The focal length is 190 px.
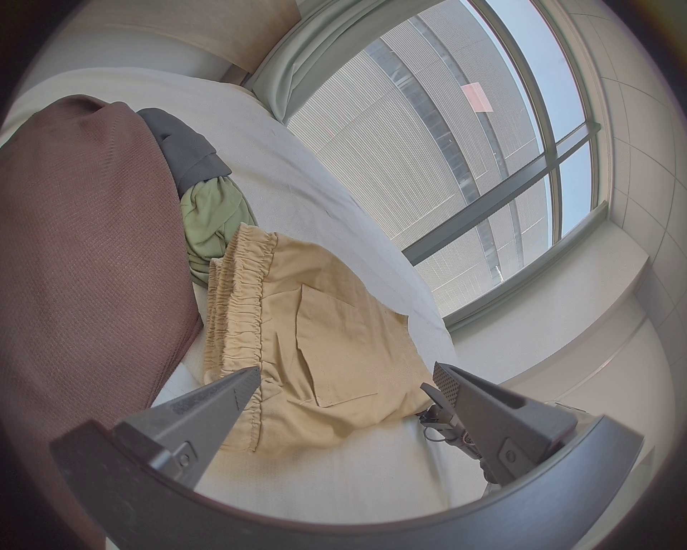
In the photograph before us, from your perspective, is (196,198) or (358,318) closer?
(196,198)

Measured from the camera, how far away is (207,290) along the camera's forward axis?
0.147 m

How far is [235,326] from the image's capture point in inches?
4.14

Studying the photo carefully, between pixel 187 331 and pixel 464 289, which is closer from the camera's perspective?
pixel 187 331

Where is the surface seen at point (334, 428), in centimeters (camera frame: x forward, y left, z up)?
(12.7, 0.8, -12.8)

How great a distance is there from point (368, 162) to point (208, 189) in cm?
110.2

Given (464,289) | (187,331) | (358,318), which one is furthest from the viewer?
(464,289)

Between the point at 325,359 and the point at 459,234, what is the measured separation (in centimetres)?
138.4

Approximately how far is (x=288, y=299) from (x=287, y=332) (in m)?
0.030

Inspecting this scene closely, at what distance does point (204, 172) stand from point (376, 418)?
0.325 metres

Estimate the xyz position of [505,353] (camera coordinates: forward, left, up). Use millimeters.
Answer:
(1283, -1500, -715)

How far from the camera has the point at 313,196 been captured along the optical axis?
0.469m

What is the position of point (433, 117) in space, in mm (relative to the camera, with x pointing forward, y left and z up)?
(812, -534, 940)

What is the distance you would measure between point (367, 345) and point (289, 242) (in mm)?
191

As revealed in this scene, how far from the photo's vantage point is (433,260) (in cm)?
151.0

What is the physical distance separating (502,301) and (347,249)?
1850mm

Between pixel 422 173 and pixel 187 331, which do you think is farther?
pixel 422 173

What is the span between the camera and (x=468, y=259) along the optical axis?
1529mm

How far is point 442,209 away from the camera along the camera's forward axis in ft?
4.130

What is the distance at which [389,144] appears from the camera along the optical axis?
0.947m

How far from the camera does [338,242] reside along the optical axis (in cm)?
44.7

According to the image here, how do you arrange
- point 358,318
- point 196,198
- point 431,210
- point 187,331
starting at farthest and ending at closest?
1. point 431,210
2. point 358,318
3. point 196,198
4. point 187,331

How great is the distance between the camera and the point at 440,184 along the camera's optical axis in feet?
3.665
